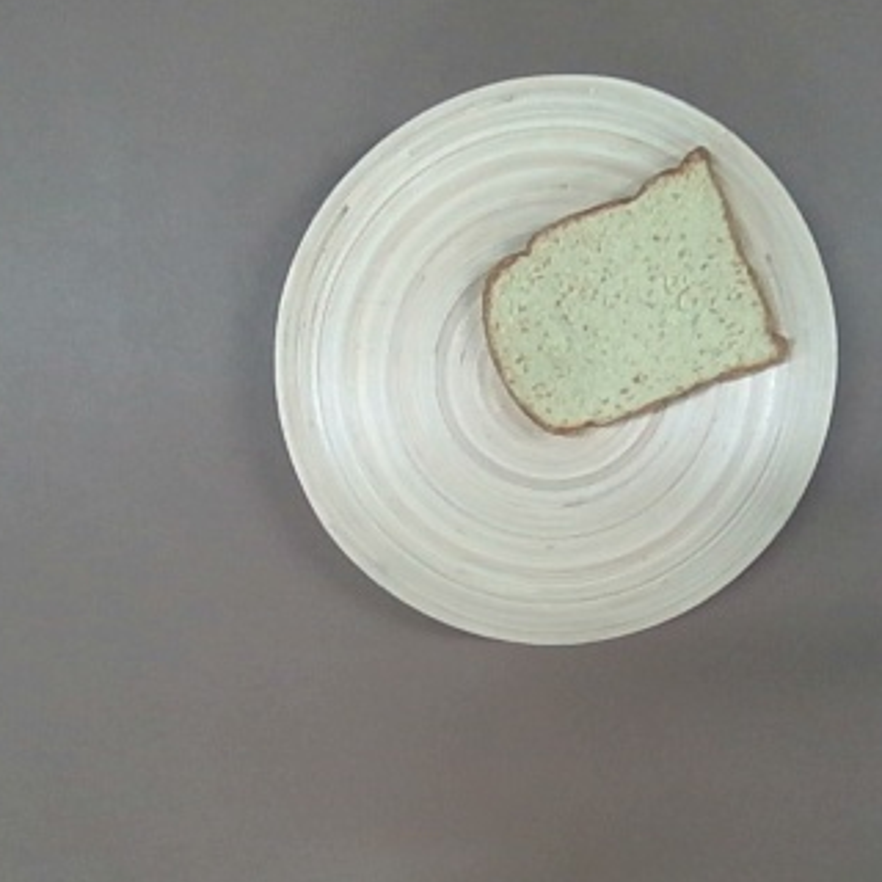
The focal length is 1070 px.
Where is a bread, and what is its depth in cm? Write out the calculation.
Position in the image: (629, 304)
Edge pixels: (495, 355), (742, 253)
Apparent size = sqrt((742 - 495)^2 + (355 - 253)^2) = 267 px
Real size ≈ 13.9 cm
Distance from the camera = focal length * real size / apparent size = 1070 * 13.9 / 267 = 55.7 cm
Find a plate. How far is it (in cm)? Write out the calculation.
Position in the image: (508, 530)
Edge pixels: (556, 75), (556, 643)
Apparent size = 643 - 75 = 568 px
Real size ≈ 30.3 cm
Distance from the camera = focal length * real size / apparent size = 1070 * 30.3 / 568 = 57.1 cm
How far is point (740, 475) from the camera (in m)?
0.591
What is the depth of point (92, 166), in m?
0.596
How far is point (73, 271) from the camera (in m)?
0.607
